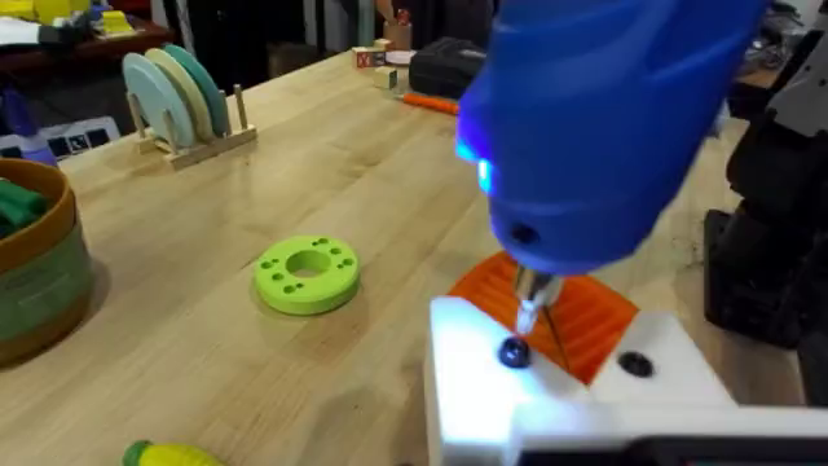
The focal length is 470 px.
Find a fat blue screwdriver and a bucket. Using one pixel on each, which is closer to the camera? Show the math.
Fat blue screwdriver: at (608, 117), depth: about 9.7 cm
Bucket: at (38, 280), depth: about 31.4 cm
Comparison: 9.7 < 31.4
Closer: fat blue screwdriver
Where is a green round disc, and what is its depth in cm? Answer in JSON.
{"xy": [308, 273], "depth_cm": 42.3}
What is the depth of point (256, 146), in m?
0.62
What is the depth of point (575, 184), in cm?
10.9
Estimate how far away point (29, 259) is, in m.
0.30
